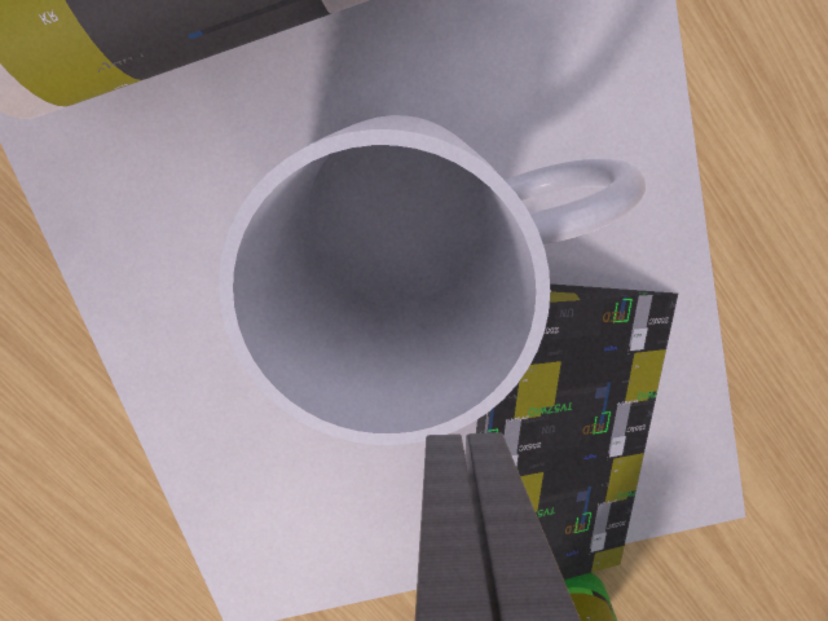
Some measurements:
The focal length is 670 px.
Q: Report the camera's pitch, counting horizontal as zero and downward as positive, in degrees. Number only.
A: 71
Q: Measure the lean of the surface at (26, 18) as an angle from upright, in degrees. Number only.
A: 71
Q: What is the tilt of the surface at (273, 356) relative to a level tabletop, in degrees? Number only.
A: 90
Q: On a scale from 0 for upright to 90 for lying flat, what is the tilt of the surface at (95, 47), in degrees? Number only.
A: 45
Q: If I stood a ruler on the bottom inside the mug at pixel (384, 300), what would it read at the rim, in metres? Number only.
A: 0.114
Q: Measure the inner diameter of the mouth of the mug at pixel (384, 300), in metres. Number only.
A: 0.081
